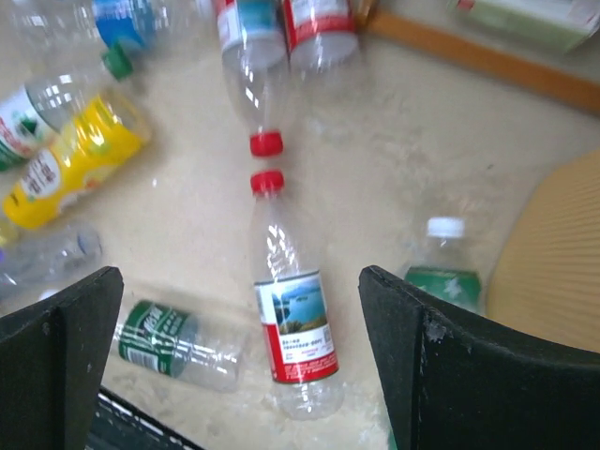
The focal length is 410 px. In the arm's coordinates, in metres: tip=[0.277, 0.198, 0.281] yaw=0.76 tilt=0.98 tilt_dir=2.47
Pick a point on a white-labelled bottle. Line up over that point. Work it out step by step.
White-labelled bottle: at (290, 294)
Spot straight below the gripper: (293, 264)
Error right in the image: about -0.002 m
Error up in the image: about -0.026 m
Image right, in the arm's axes = (cos(yaw), sin(yaw)) = (cos(0.76), sin(0.76)) = (0.725, 0.689)
Image up, in the arm's axes = (-sin(yaw), cos(yaw)) = (-0.689, 0.725)
Move = error right * image right + error up * image up = -0.002 * (0.725, 0.689) + (-0.026) * (-0.689, 0.725) = (0.016, -0.020) m
New position = tip + move = (0.277, 0.198) + (0.016, -0.020) = (0.293, 0.178) m
Length of the move = sqrt(0.016^2 + (-0.020)^2) = 0.026 m
Lined up before moving (within 0.02 m)? 0.026 >= 0.02, so no
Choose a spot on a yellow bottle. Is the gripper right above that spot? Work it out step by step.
Yellow bottle: at (105, 135)
Spot straight below the gripper: (293, 264)
Error right in the image: about -0.176 m
Error up in the image: about 0.124 m
Image right, in the arm's axes = (cos(yaw), sin(yaw)) = (cos(0.76), sin(0.76)) = (0.725, 0.689)
Image up, in the arm's axes = (-sin(yaw), cos(yaw)) = (-0.689, 0.725)
Move = error right * image right + error up * image up = -0.176 * (0.725, 0.689) + 0.124 * (-0.689, 0.725) = (-0.213, -0.031) m
New position = tip + move = (0.277, 0.198) + (-0.213, -0.031) = (0.064, 0.167) m
Length of the move = sqrt((-0.213)^2 + (-0.031)^2) = 0.215 m
Lined up (within 0.02 m)? 0.215 >= 0.02, so no
